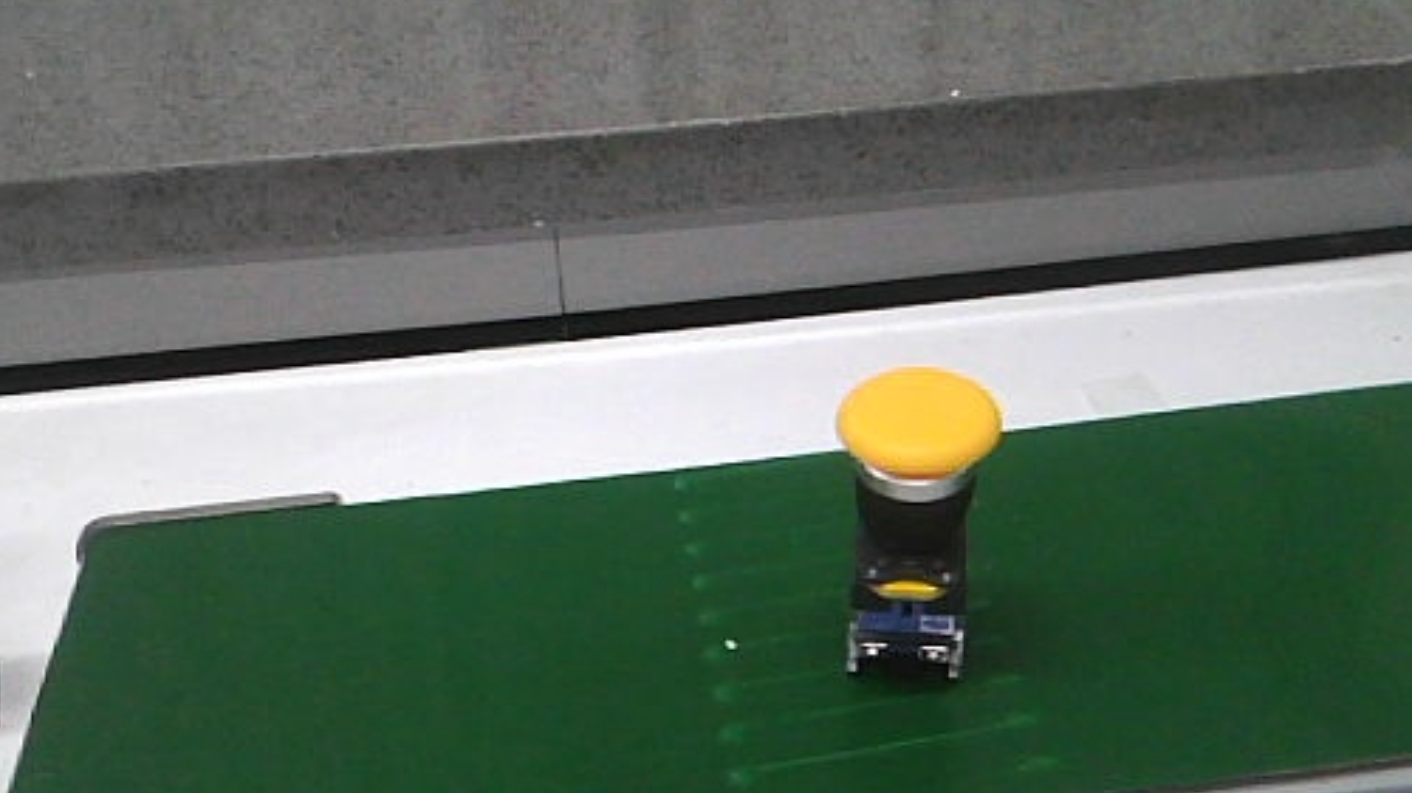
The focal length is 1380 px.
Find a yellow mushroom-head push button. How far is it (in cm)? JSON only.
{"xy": [913, 427], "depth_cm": 32.8}
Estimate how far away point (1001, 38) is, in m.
0.61
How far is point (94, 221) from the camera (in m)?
0.56
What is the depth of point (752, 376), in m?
0.60
